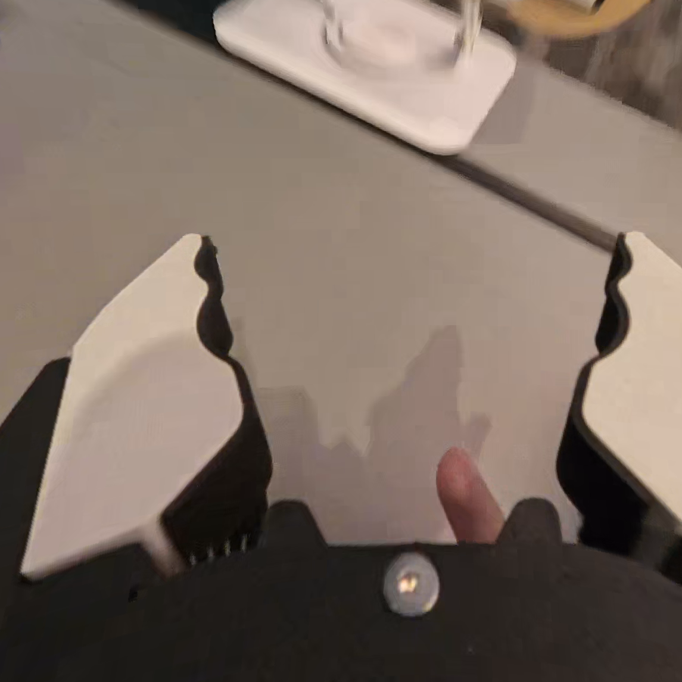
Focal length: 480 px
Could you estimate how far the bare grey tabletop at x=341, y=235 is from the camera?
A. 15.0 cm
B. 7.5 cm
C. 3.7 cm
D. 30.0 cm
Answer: D
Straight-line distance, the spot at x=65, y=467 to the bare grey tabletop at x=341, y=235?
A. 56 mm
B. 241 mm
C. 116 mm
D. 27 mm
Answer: B
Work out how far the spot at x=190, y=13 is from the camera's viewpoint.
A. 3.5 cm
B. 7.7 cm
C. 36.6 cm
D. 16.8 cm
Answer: C
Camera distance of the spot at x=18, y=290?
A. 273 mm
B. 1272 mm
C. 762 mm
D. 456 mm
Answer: A
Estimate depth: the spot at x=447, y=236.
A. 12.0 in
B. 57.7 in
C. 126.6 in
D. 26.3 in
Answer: A
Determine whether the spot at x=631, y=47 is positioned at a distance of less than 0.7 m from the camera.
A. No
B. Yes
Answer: A
